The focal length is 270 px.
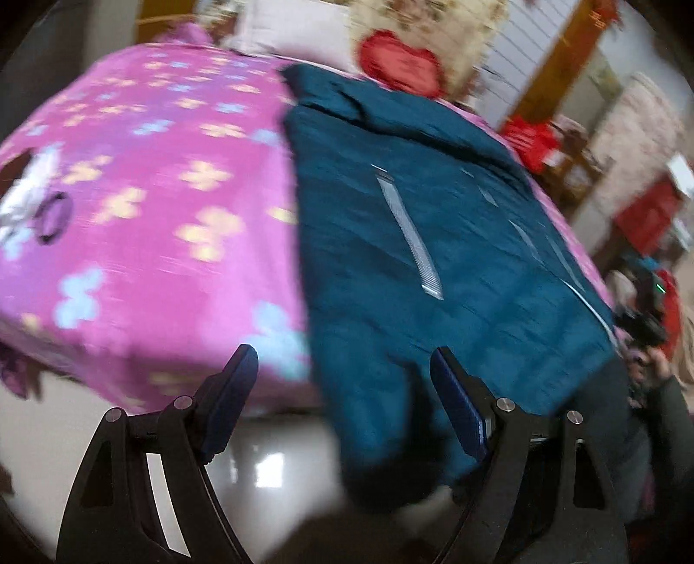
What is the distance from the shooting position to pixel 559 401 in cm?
14.9

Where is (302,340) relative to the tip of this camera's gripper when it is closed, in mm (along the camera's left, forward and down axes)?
(22, 11, -5)

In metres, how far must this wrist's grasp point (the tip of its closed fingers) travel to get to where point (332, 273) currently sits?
0.05

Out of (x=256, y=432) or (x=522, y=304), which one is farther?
(x=522, y=304)

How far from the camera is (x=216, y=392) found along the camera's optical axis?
76mm

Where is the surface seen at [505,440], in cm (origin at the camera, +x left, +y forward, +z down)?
(-4.5, 5.5, 4.3)

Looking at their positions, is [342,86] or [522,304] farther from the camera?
[342,86]

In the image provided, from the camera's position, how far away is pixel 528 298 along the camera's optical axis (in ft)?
0.63

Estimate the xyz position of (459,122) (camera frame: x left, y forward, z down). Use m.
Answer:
(-0.192, 0.355, -0.269)

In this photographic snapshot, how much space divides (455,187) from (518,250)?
0.10m

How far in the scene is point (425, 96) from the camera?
3.123ft

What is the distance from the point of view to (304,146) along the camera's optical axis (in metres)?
0.22

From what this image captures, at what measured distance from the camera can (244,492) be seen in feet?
0.31

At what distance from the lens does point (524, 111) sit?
44.73 inches

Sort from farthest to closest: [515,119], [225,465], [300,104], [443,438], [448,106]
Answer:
[515,119]
[448,106]
[300,104]
[443,438]
[225,465]

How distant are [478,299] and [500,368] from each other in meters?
0.06

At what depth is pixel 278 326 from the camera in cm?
14.0

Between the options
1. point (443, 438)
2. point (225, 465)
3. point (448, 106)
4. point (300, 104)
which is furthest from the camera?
point (448, 106)

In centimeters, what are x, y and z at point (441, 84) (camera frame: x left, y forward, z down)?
(-48.0, 98.0, -98.3)

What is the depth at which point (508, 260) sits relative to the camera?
0.22 m

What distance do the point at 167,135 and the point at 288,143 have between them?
131 millimetres

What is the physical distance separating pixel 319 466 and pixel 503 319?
0.16 metres

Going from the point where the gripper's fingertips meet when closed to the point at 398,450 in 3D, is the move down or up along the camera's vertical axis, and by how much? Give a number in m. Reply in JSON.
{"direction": "down", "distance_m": 0.051}

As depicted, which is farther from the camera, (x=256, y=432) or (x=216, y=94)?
(x=216, y=94)

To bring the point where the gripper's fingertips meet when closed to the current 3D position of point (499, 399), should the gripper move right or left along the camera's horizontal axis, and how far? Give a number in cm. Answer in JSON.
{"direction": "right", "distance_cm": 5.2}

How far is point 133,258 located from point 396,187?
8.87 inches

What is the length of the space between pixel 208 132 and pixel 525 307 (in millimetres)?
342
